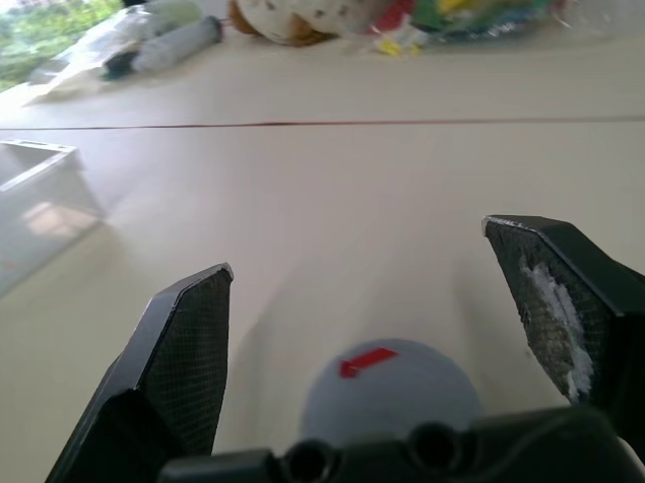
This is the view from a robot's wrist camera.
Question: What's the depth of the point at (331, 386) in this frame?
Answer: Maybe 84 millimeters.

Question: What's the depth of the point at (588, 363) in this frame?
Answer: Maybe 63 millimeters.

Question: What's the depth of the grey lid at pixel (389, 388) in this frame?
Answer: Maybe 83 millimeters.

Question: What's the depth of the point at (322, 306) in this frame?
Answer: Maybe 125 millimeters.

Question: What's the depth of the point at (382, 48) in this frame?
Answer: Maybe 316 millimeters.

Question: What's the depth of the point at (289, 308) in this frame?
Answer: Maybe 127 millimeters.

